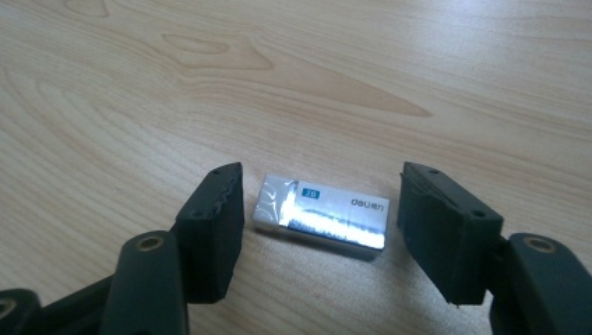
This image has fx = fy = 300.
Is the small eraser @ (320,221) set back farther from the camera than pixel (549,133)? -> no
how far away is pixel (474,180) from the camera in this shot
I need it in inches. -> Maybe 4.4 inches.
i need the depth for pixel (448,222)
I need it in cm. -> 6.7 centimetres, roughly.
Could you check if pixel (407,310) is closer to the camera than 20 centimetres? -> yes
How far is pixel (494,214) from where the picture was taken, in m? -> 0.063 metres.
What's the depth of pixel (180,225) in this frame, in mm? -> About 67 millimetres.
